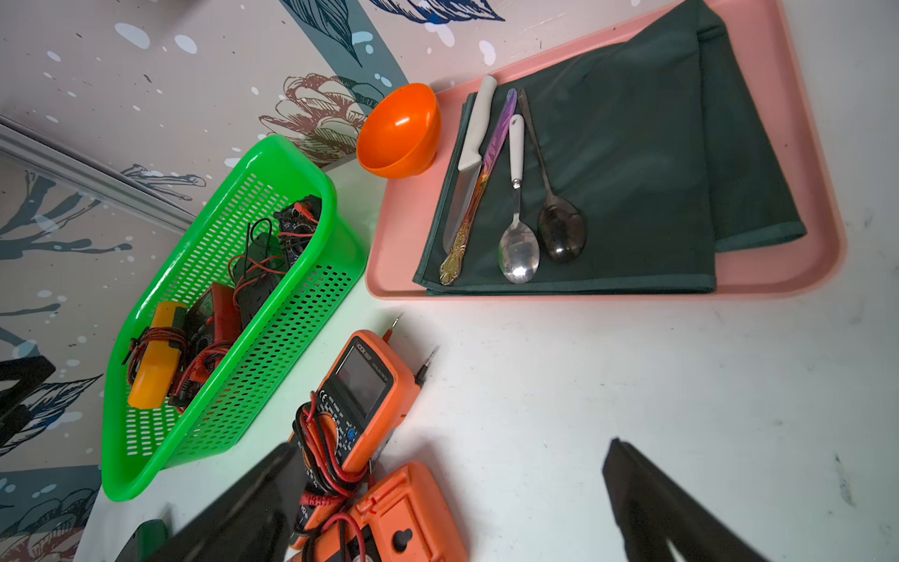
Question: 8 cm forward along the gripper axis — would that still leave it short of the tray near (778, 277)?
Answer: yes

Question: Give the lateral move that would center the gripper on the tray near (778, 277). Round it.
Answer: 0.21 m right

